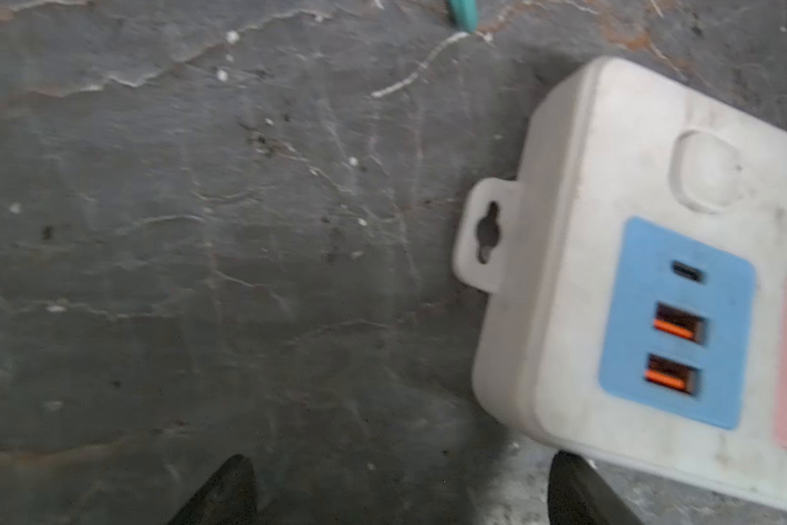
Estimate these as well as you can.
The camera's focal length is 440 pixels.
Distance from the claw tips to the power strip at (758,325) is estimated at 8 cm.
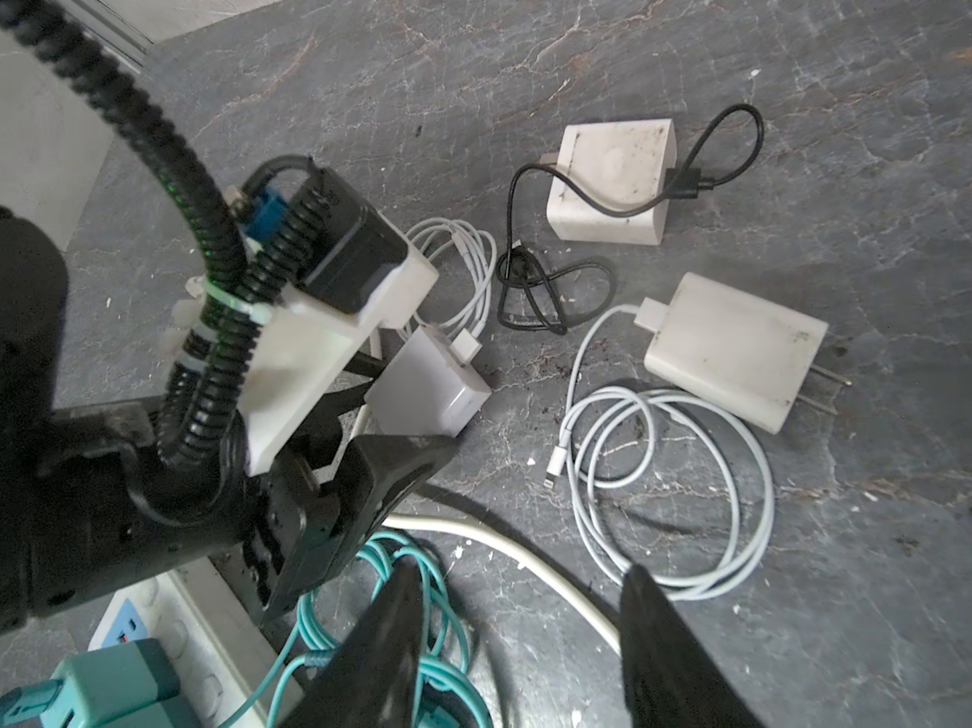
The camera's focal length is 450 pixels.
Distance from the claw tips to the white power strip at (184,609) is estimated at 28 cm.
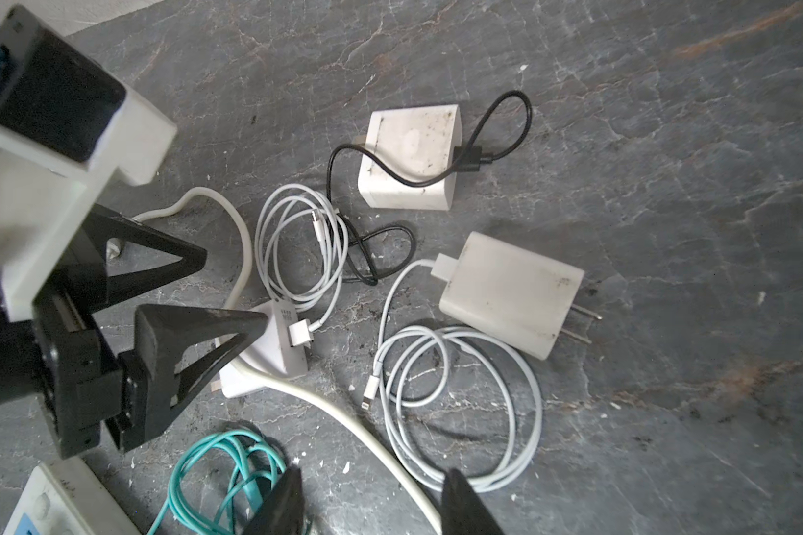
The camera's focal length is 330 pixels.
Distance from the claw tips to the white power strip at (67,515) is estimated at 29 cm.
